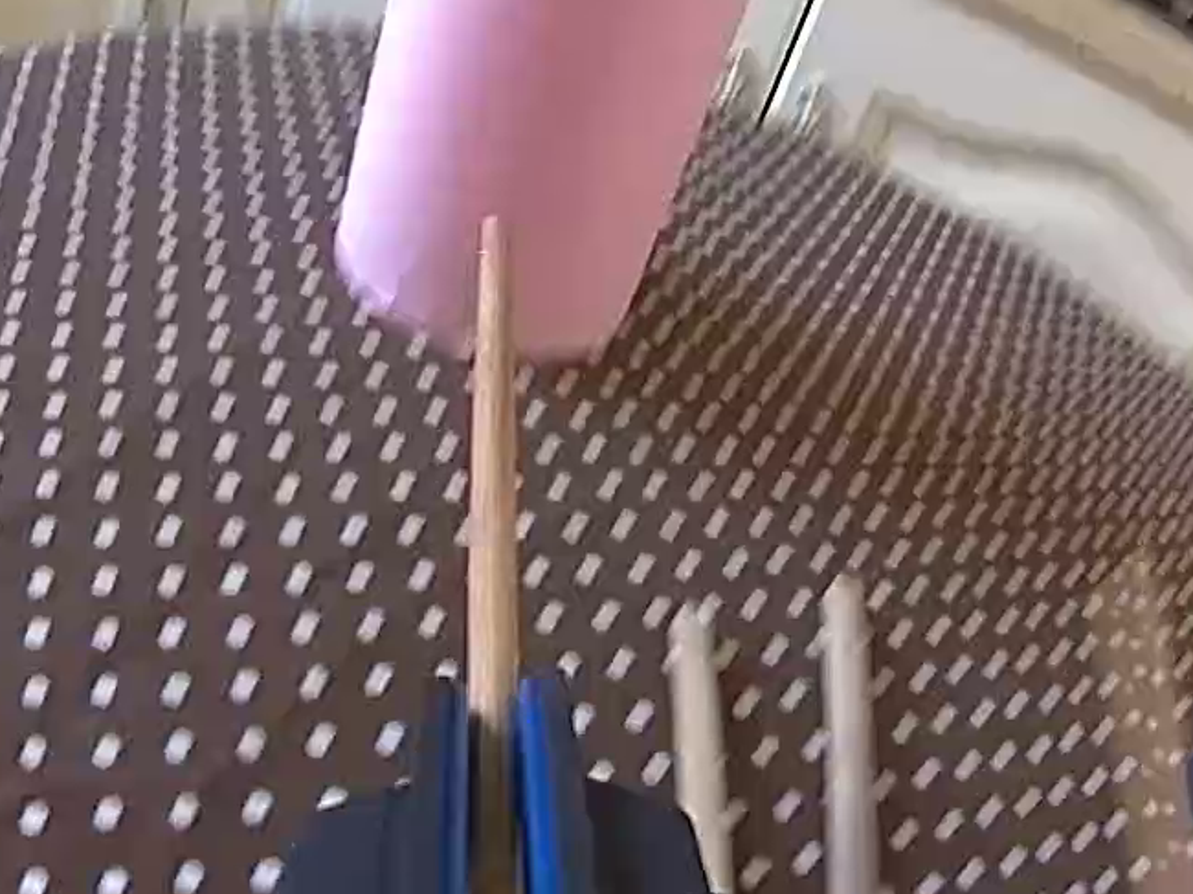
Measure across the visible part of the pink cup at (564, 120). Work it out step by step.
Physical size ≈ 7.5 cm
Opposite edges: (374, 68), (687, 155)
Size in the image = √((687 − 374)² + (155 − 68)²) = 325 px
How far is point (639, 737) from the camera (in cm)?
20.2
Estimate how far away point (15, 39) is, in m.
0.842
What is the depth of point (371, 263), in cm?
27.9
